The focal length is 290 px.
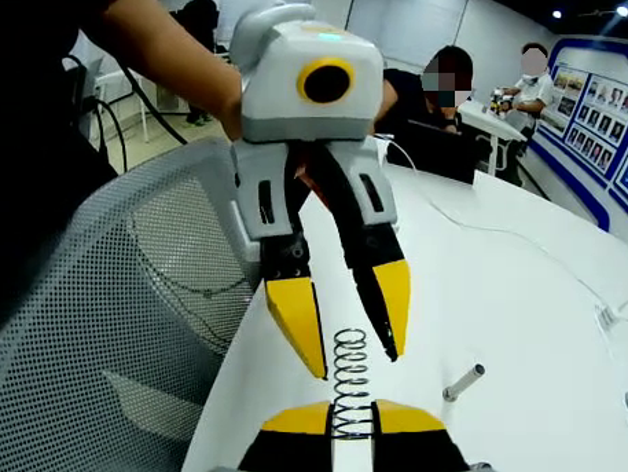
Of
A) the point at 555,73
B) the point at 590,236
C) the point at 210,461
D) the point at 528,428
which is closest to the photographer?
the point at 210,461

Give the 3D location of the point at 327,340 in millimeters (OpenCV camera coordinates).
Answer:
(12, 104, 274)

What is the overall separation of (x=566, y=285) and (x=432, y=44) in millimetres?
4502

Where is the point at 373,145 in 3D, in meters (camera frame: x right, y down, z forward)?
(0.035, -0.057, 0.170)

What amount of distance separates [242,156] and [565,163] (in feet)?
12.629

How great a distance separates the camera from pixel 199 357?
0.290m

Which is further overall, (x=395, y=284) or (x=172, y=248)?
(x=172, y=248)

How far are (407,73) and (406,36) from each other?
3.593m

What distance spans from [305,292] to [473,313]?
0.937 ft

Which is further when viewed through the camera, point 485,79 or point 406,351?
point 485,79

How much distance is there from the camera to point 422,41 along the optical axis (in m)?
3.470

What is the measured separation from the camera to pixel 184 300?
0.908 ft

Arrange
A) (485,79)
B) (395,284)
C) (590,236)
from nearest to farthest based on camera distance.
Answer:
1. (395,284)
2. (590,236)
3. (485,79)

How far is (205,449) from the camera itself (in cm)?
17.5

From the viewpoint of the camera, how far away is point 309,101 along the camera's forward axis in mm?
134

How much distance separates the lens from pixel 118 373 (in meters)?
0.194

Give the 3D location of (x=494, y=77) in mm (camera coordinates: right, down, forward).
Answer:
(2656, -2593, 3380)

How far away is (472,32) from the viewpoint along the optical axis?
10.179 ft

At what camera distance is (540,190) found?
2952 millimetres

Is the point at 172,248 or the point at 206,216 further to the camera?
the point at 206,216

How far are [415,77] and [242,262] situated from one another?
1065 millimetres

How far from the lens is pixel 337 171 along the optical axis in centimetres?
16.2

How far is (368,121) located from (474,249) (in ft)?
1.203
